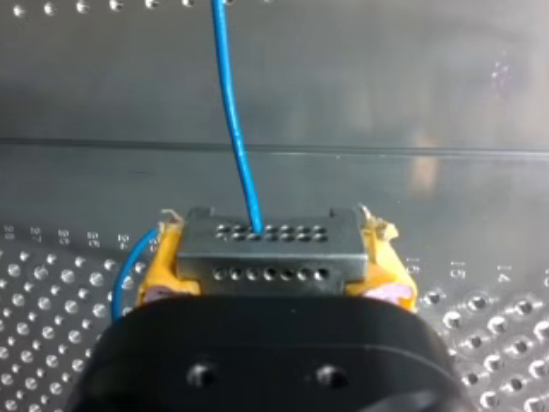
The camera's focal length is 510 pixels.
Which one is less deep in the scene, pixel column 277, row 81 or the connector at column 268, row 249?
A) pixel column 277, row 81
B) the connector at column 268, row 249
B
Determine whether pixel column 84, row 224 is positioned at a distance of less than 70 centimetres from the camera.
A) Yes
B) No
A
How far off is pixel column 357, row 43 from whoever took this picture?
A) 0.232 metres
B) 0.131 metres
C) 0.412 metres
A
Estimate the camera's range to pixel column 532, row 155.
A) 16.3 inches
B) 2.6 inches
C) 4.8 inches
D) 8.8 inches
D
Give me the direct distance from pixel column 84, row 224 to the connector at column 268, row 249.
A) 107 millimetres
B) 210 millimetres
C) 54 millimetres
B
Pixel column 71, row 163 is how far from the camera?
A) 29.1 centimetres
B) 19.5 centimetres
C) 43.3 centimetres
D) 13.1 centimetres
A
